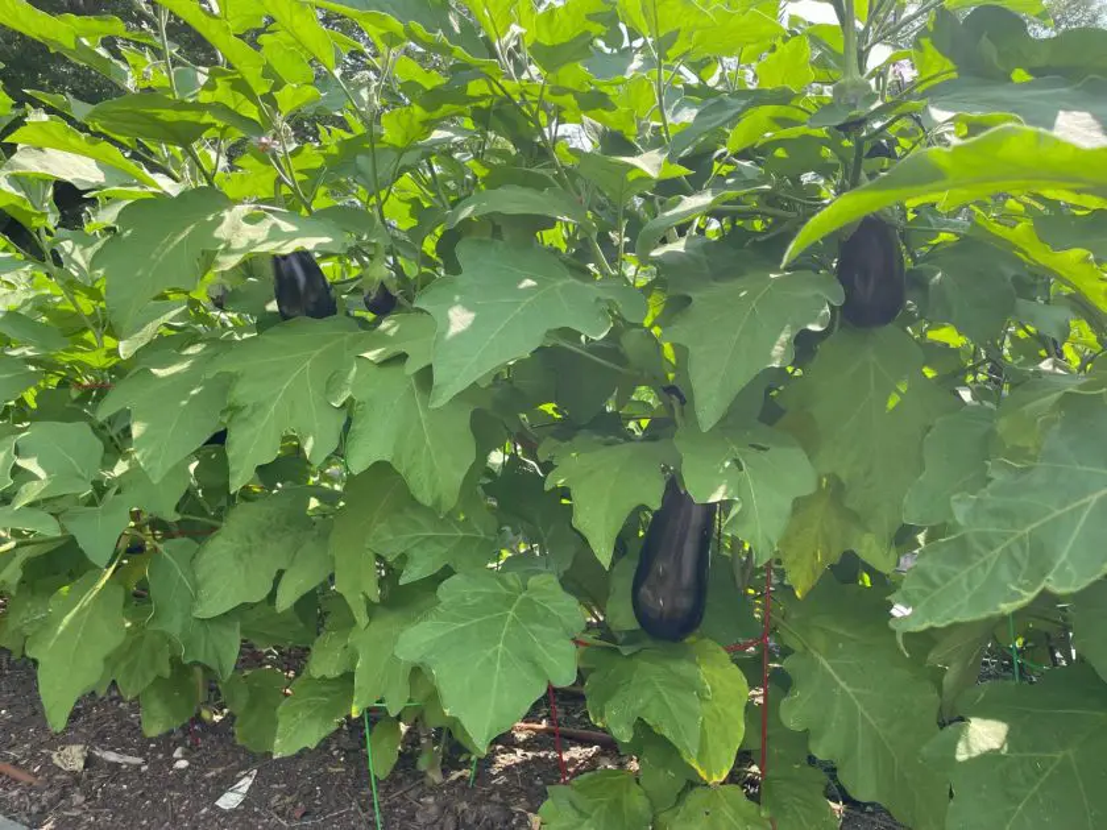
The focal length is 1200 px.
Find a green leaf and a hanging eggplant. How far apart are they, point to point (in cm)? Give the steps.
Green leaf: at (871, 422), depth ≈ 128.0 cm
Hanging eggplant: at (674, 567), depth ≈ 136.3 cm
Gap in the image plane ≈ 26.1 cm
Depth gap = 136.3 − 128.0 = 8.3 cm
Distance = √(gap in the image plane² + depth gap²) = √(26.1² + 8.3²) = 27.4 cm
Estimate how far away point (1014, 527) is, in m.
1.002
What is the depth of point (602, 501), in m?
1.227
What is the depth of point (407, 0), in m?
1.331
